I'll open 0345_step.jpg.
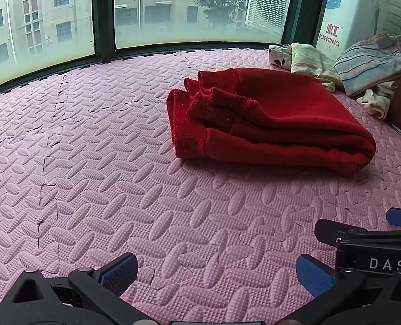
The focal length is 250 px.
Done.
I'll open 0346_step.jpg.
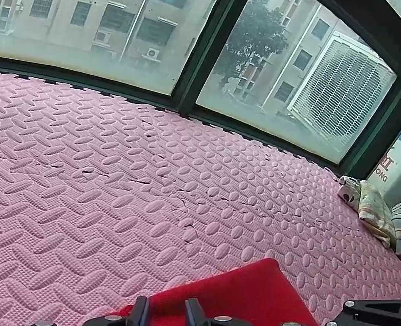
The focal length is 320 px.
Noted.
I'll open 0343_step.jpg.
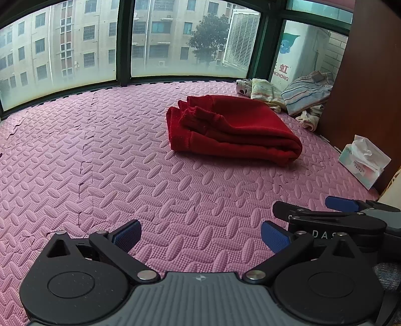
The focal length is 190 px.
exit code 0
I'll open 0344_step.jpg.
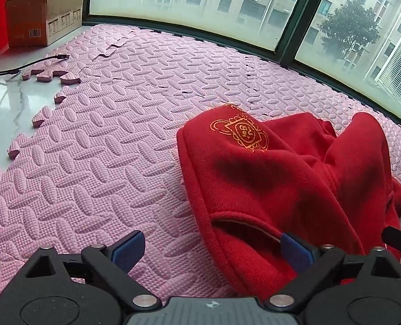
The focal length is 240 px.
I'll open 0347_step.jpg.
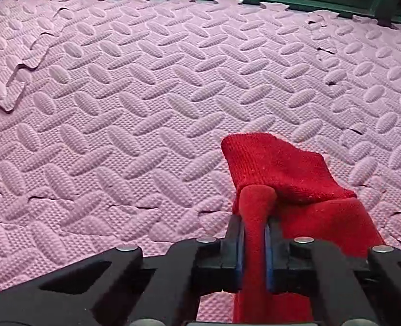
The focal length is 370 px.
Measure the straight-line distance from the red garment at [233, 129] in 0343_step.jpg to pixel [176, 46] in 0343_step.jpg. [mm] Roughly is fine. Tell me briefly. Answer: It comes to 558 mm.
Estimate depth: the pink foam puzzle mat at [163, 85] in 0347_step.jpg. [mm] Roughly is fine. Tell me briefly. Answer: Around 290 mm.
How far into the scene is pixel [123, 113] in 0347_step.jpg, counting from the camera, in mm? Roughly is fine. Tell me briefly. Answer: That's 269 mm.
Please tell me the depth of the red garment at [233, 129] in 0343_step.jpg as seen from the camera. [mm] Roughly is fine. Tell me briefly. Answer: 306 mm.
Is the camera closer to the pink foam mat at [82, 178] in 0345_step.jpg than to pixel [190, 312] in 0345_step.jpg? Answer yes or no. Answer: no
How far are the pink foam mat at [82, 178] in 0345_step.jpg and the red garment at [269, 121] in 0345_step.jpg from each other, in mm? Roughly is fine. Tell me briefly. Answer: approx 212 mm
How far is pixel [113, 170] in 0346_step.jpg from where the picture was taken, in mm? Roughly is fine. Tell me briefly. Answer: It's roughly 383 mm from the lens.
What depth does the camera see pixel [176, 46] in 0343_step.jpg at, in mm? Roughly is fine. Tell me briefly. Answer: It's 609 mm away.
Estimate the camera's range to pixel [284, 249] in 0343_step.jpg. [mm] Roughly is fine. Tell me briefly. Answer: 74 mm.
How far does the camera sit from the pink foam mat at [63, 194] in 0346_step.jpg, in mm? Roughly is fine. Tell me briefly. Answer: It's 307 mm away.
